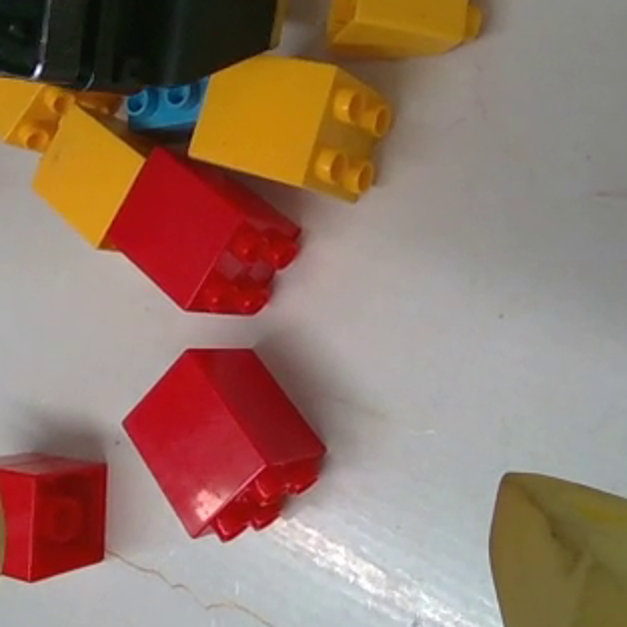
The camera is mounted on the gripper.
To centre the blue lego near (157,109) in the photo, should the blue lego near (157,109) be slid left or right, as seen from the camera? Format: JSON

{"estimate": "right"}

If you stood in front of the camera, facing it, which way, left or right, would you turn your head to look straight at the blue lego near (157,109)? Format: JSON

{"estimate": "right"}

